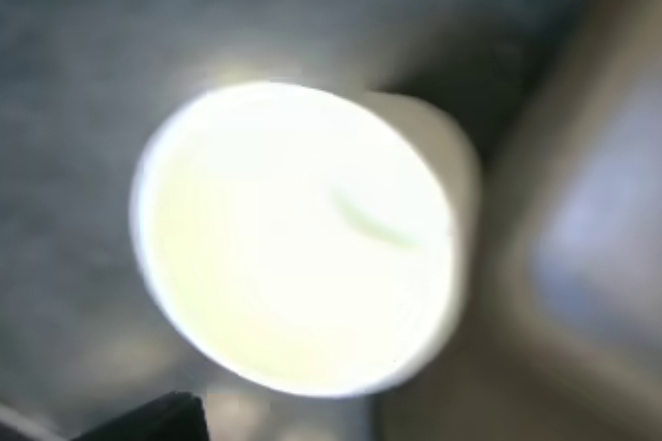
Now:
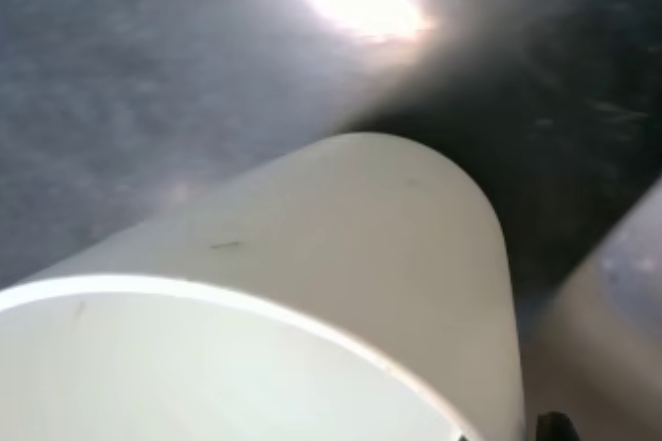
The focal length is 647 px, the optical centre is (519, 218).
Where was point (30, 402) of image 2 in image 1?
[175, 171]
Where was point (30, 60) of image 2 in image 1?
[112, 66]
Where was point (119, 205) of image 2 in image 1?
hidden
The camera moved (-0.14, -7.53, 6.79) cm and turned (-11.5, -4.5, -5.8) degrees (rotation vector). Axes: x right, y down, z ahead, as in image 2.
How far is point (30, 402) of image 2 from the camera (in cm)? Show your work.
Match in image 1: (175, 171)
Lens distortion: small
Without the rotation = (175, 171) rotated by (11.5, 4.5, 5.8) degrees = (239, 9)
Disparity in y = 9 - 402 = -393 px
Pixels from centre = 9 - 218 = -209 px
Depth = (focal length * move down - pixels from centre * move ahead) / disparity = (647 * (-7.53) - (-209) * 6.79) / (-393) = (-4871.91 - (-1419.11)) / (-393) = -3452.8 / (-393) = 8.8 cm
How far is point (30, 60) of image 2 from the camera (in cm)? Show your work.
Match in image 1: (112, 66)
Lens distortion: small
Without the rotation = (112, 66) rotated by (11.5, 4.5, 5.8) degrees = (177, -109)
Disparity in y = -109 - 60 = -169 px
Pixels from centre = -109 - 218 = -327 px
Depth = (focal length * move down - pixels from centre * move ahead) / disparity = (647 * (-7.53) - (-327) * 6.79) / (-169) = (-4871.91 - (-2220.33)) / (-169) = -2651.58 / (-169) = 15.7 cm
